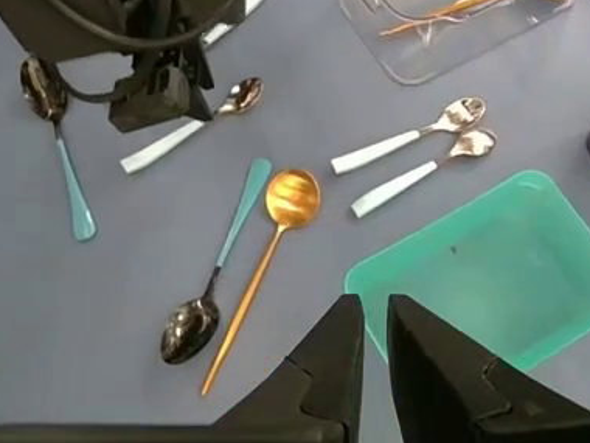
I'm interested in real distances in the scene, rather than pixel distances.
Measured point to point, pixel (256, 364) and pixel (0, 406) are 219 millimetres apart.
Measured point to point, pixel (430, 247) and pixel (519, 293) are 84 millimetres apart.
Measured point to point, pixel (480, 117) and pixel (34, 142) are 441 millimetres apart.
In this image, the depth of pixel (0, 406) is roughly 440 millimetres.
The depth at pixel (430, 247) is 436 millimetres.
